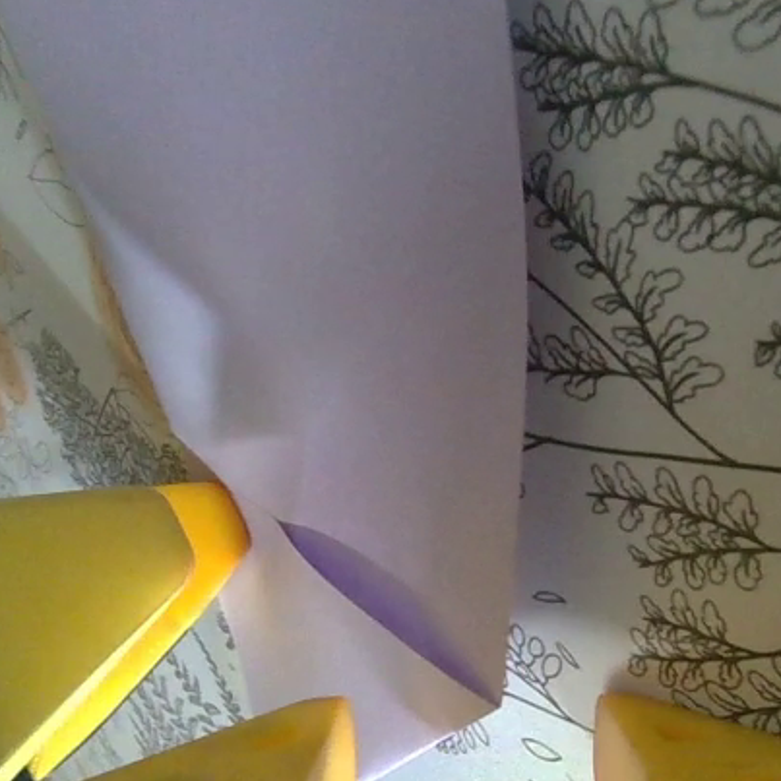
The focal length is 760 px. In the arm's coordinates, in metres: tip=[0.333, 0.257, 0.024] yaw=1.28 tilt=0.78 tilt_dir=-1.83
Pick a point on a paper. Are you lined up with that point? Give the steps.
Paper: at (289, 152)
Spot straight below the gripper: (535, 684)
Error right in the picture ≈ -0.036 m
Error up in the picture ≈ 0.064 m
Picture right, in the arm's axes = (cos(yaw), sin(yaw)) = (cos(1.28), sin(1.28)) = (0.287, 0.958)
Picture up, in the arm's axes = (-sin(yaw), cos(yaw)) = (-0.958, 0.287)
Move = error right × picture right + error up × picture up = -0.036 × (0.287, 0.958) + 0.064 × (-0.958, 0.287) = (-0.072, -0.016) m
Target = tip + move = (0.333, 0.257) + (-0.072, -0.016) = (0.261, 0.241) m
Distance to move = √((-0.072)² + (-0.016)²) = 0.074 m
Lined up (within 0.02 m)? 0.074 ≥ 0.02, so no
